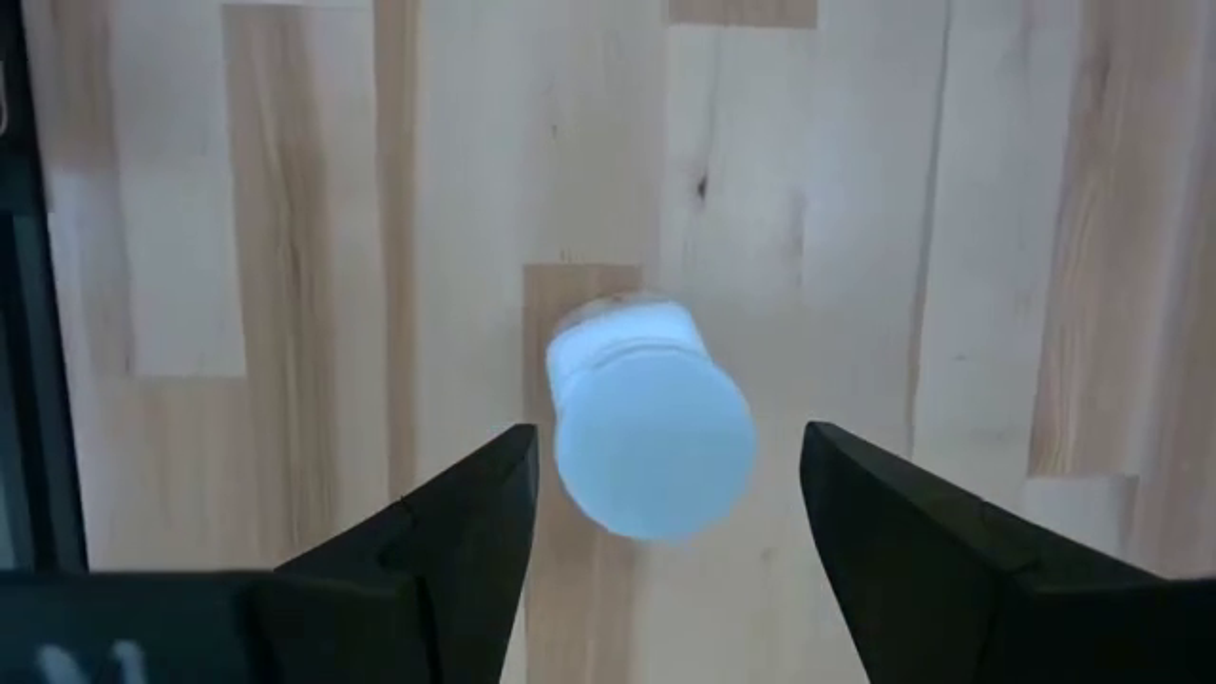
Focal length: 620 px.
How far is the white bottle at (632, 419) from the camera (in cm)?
11.9
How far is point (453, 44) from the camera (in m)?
0.181
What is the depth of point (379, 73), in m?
0.181
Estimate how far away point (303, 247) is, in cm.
18.8
